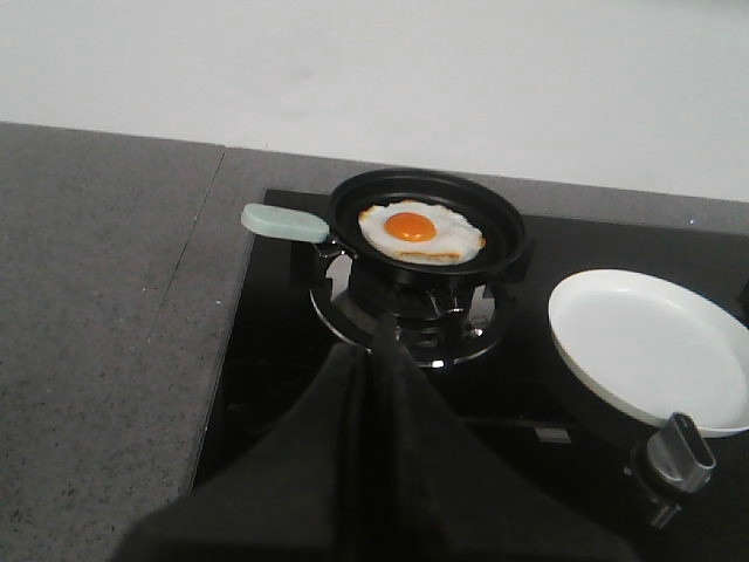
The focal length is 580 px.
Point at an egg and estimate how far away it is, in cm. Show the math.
Pixel: (412, 231)
Opposite edges: (358, 222), (484, 243)
Span in pixels = √((484 − 358)² + (243 − 222)²) = 128 px
True span ≈ 10.6 cm
Distance = focal length × true span / span in pixels = 580 × 10.6 / 128 = 48.0 cm
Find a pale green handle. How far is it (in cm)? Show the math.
Pixel: (269, 221)
Opposite edges: (241, 216), (329, 230)
Span in pixels = √((329 − 241)² + (230 − 216)²) = 89 px
True span ≈ 6.2 cm
Distance = focal length × true span / span in pixels = 580 × 6.2 / 89 = 40.4 cm
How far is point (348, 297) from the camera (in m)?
0.485
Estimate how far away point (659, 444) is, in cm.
39.7
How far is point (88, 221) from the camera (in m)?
0.546
